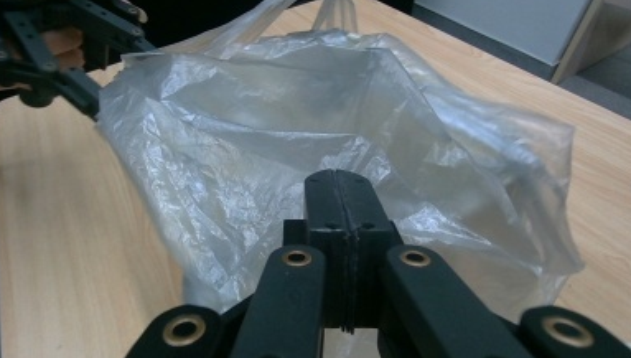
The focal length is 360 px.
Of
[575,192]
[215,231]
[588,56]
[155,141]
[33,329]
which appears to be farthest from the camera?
[588,56]

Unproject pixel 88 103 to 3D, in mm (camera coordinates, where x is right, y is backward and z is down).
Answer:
(-134, -204, -45)

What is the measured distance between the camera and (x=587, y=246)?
0.293 metres

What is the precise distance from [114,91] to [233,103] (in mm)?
64

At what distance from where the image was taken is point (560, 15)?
1303 mm

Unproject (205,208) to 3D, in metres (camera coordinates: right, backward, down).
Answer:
(-0.047, -0.152, 0.013)

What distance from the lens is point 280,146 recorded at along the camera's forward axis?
159mm

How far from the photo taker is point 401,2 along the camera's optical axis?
5.046ft

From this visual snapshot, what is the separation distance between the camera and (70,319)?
0.258m

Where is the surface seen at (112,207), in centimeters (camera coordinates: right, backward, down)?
(-19.1, -32.9, 2.6)

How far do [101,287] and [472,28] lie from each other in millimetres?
1763

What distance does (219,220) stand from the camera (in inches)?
5.76

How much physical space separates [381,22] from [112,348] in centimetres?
54.4

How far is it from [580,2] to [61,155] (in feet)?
5.146

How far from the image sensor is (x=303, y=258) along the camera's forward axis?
0.237 ft

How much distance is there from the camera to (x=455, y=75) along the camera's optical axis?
45.9cm

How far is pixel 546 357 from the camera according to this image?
5.2 cm

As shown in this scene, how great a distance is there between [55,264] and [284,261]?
1.017ft

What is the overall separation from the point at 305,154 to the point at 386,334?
0.093 metres

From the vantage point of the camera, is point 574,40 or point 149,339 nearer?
point 149,339

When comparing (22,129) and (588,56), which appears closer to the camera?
(22,129)

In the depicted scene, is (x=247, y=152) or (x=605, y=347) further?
(x=247, y=152)

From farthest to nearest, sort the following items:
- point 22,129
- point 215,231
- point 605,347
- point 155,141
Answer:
point 22,129 → point 155,141 → point 215,231 → point 605,347
